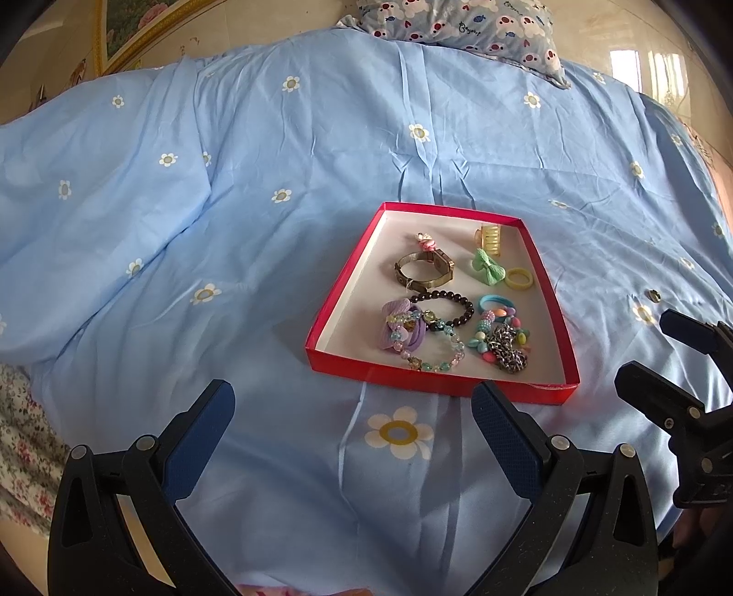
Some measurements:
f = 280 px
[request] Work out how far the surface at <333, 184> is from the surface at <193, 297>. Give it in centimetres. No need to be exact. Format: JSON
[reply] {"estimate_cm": 37}
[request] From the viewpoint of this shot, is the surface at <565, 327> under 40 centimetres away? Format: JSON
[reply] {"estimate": true}
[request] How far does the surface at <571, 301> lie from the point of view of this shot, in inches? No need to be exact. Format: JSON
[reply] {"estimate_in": 10}
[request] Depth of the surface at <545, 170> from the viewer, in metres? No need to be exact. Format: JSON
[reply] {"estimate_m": 0.47}
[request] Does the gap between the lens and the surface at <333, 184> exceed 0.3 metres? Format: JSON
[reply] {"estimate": true}
